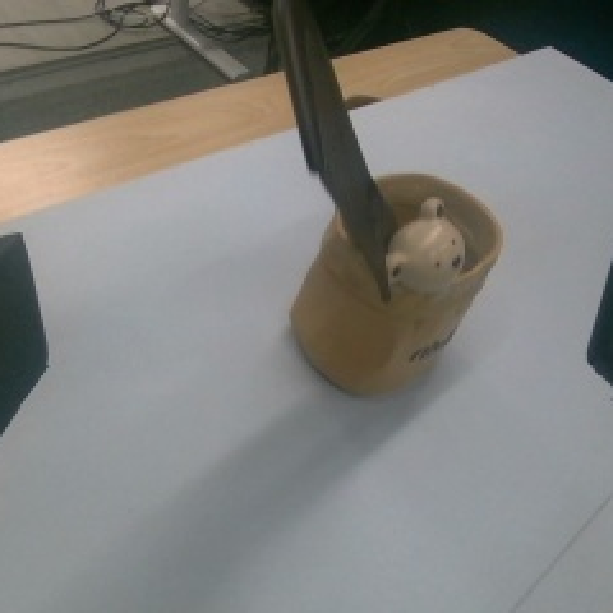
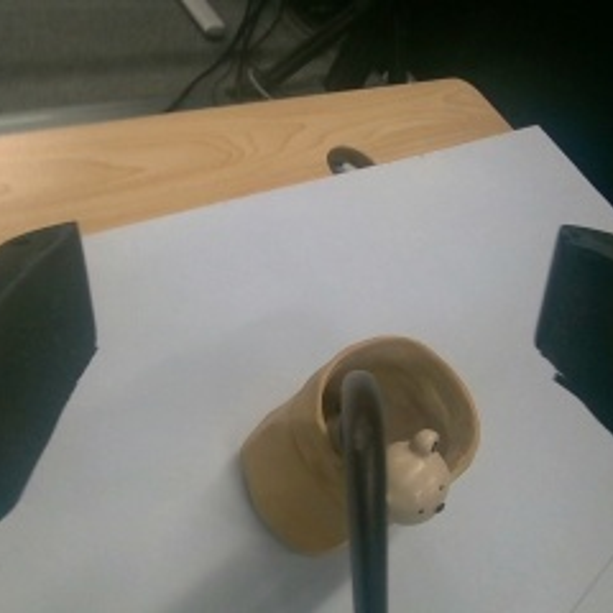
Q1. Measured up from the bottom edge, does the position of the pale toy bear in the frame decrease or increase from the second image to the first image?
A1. increase

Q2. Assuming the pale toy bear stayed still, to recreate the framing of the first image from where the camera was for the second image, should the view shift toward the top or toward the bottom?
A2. toward the bottom

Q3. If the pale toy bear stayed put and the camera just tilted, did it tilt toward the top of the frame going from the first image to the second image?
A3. yes

